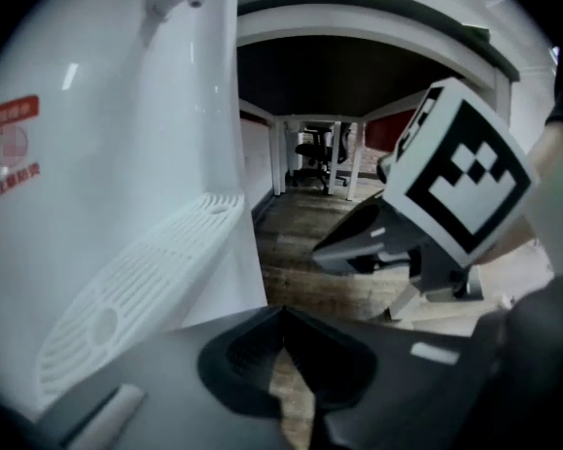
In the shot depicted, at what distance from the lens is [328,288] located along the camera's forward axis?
55.9 cm

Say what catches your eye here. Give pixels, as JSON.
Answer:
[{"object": "drip grille", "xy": [128, 295]}]

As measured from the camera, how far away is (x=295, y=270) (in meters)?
0.647

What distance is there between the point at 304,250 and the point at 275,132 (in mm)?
1047

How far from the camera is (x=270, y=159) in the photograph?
51.38 inches

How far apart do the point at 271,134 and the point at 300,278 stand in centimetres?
119.7

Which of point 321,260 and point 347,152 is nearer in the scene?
point 321,260

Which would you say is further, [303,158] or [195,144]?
[303,158]

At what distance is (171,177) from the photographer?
10.9cm

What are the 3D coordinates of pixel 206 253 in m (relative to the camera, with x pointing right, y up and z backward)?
(-0.044, -0.017, -0.080)

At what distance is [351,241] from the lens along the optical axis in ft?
0.399

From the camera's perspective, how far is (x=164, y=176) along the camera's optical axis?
10.2 centimetres

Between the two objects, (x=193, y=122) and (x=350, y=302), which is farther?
(x=350, y=302)

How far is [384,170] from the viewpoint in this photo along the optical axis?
102 millimetres

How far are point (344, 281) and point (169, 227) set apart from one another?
649 millimetres

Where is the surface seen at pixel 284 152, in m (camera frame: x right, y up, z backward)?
(0.031, 0.730, -1.390)

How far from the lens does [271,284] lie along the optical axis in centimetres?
58.7

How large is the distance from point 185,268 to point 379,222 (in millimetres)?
135
